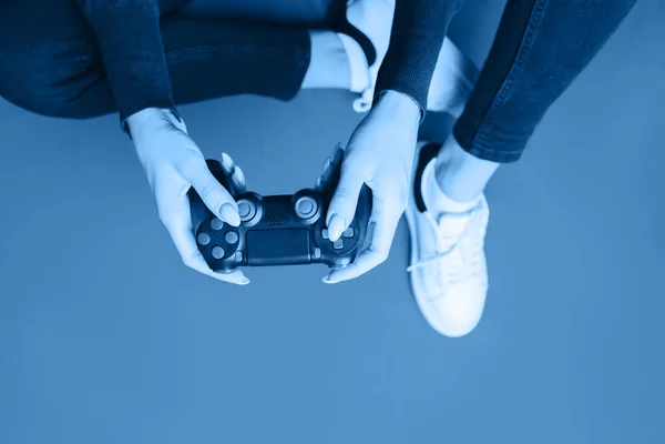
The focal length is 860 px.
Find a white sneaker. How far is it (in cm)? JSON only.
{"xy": [446, 256], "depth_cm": 100.9}
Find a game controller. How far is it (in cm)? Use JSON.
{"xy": [277, 226], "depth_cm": 76.0}
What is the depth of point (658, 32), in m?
1.087
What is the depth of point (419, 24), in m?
0.766
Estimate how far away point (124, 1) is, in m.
0.763
